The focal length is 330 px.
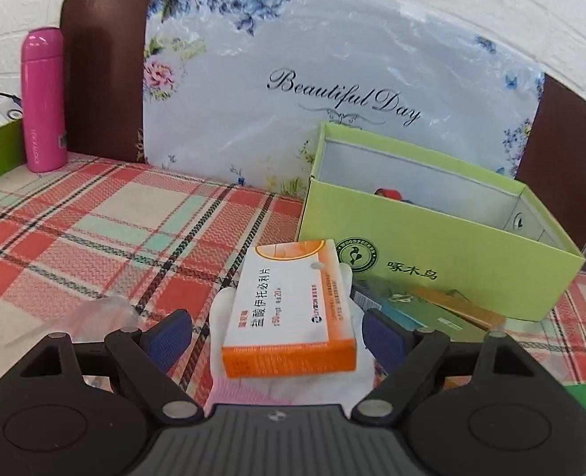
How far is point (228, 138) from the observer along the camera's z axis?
1.241ft

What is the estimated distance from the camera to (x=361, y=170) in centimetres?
37.3

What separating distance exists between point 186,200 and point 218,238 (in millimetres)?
76

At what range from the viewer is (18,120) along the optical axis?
314 millimetres

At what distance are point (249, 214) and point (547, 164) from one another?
392 millimetres

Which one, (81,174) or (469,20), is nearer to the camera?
(469,20)

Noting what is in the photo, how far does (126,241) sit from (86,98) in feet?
0.860

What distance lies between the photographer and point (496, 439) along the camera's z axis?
4.5 cm

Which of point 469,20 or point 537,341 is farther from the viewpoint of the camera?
point 469,20

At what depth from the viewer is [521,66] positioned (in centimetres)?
28.2

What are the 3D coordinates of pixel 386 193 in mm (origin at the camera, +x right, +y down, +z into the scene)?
(98, -46, 337)

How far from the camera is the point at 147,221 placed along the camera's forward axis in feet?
0.964

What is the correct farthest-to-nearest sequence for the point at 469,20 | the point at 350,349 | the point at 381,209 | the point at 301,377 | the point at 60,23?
the point at 60,23 > the point at 469,20 > the point at 381,209 > the point at 301,377 > the point at 350,349

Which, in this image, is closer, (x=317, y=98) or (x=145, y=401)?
(x=145, y=401)

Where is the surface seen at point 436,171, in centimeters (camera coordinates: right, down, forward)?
(17.0, -7.8, 35.8)

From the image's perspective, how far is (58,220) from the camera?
265mm

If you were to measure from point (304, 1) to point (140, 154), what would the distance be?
285mm

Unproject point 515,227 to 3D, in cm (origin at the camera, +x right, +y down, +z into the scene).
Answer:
(28.6, -1.2, 35.5)

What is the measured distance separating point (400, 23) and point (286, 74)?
0.139 metres

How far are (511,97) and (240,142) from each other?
337 millimetres

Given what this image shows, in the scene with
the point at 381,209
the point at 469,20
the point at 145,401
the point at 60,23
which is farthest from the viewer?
the point at 60,23

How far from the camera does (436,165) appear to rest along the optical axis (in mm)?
355

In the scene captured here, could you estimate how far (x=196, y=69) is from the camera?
33.2 centimetres
